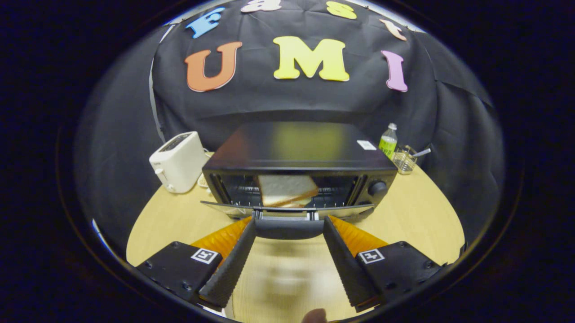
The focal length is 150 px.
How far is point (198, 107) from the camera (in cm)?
58.1
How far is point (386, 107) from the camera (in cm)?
61.9
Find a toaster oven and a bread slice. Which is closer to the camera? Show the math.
Toaster oven: at (338, 172), depth ≈ 19.7 cm
Bread slice: at (284, 189), depth ≈ 25.7 cm
Comparison: 19.7 < 25.7
Answer: toaster oven
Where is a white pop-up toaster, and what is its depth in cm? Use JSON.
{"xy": [178, 159], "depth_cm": 32.6}
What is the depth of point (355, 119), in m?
0.662
